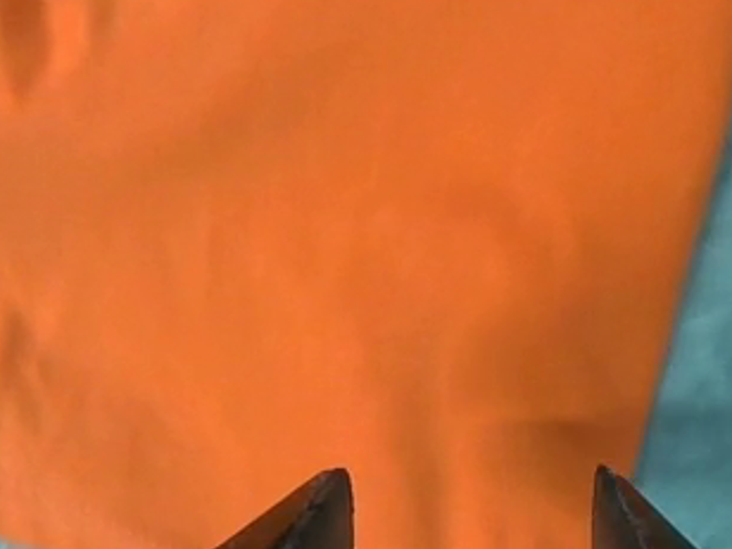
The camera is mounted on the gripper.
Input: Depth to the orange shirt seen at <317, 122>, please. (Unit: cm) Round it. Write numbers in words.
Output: Eighteen centimetres
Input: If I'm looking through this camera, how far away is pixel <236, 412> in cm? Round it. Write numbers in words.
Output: Twenty-one centimetres
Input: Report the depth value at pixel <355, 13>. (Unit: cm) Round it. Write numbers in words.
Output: Seventeen centimetres
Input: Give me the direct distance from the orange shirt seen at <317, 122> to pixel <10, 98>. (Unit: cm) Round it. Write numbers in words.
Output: Seven centimetres
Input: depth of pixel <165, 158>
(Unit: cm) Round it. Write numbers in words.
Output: Twenty centimetres
